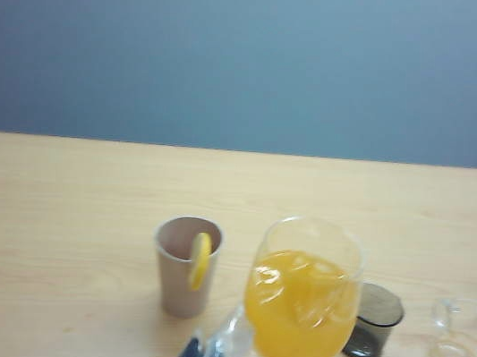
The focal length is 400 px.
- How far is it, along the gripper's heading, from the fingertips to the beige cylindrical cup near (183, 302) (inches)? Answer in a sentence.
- Depth-wise, along the approach, the beige cylindrical cup near (183, 302) lies in front of the fingers by 10.0 inches.
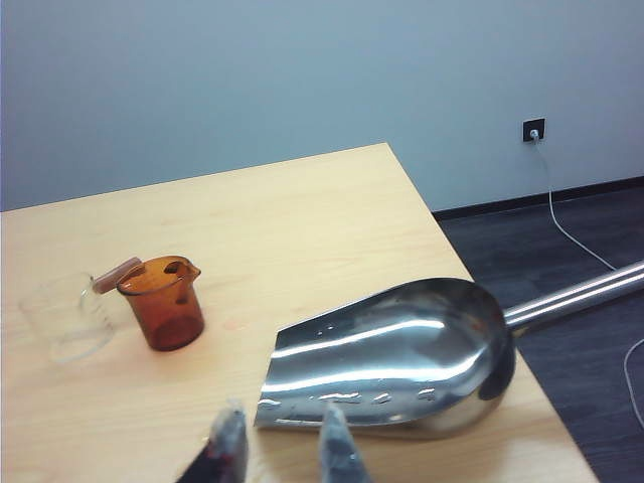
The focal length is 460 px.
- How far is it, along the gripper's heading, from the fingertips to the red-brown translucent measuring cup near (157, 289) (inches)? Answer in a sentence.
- Depth-wise, along the approach, the red-brown translucent measuring cup near (157, 289) lies in front of the fingers by 8.8 inches.
